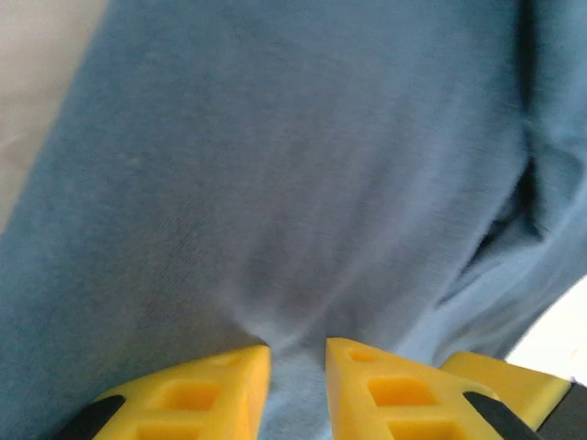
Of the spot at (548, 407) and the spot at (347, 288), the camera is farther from the spot at (548, 407).
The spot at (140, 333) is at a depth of 0.064 meters.
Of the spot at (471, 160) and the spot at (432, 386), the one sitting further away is the spot at (471, 160).
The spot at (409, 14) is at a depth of 0.067 meters.
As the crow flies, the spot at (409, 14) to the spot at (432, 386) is 0.069 meters.
